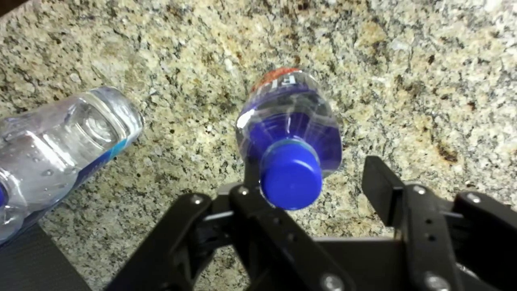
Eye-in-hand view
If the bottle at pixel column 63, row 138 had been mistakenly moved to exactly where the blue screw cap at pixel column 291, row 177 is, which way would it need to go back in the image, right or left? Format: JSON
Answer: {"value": "left"}
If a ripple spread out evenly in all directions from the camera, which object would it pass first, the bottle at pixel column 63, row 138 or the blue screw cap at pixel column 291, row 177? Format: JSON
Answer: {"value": "the blue screw cap"}
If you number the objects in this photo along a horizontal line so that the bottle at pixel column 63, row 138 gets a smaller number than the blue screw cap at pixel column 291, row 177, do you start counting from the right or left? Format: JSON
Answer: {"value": "left"}
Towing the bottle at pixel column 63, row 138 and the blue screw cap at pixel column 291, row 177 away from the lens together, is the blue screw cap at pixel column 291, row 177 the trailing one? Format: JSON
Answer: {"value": "yes"}
